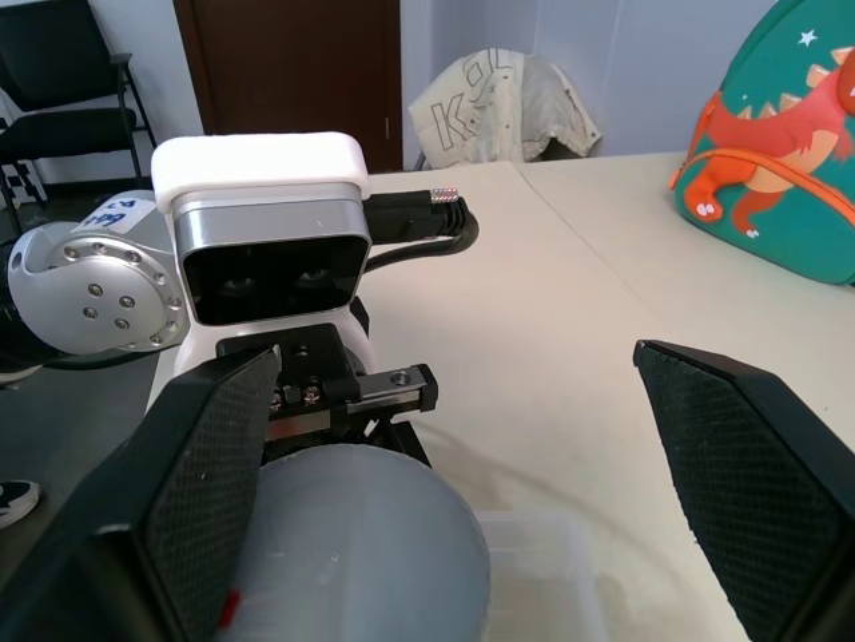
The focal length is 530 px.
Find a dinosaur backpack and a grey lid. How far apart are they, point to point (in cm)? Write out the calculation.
Dinosaur backpack: at (783, 147), depth ~ 48.0 cm
Grey lid: at (350, 547), depth ~ 8.1 cm
Difference in the image plane ~ 39.1 cm
Depth difference = 48.0 - 8.1 = 39.9 cm
Total distance = sqrt(difference in the image plane**2 + depth difference**2) = sqrt(39.1**2 + 39.9**2) = 55.9 cm
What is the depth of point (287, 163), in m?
0.11
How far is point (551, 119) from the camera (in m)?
1.17
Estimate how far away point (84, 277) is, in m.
0.20
